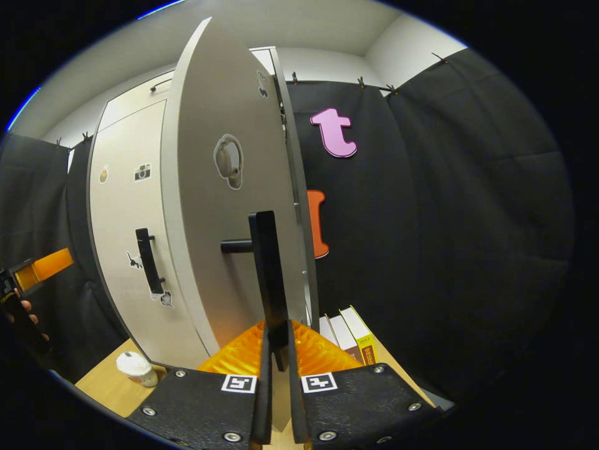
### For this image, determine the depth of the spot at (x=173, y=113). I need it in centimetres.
9.1

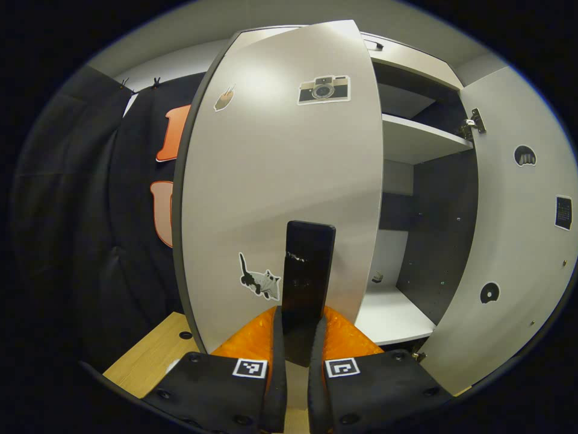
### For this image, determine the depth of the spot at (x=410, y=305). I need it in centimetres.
37.8

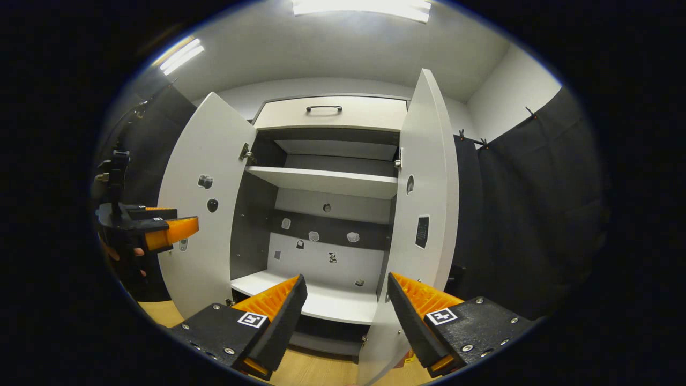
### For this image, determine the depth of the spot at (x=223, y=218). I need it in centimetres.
40.4

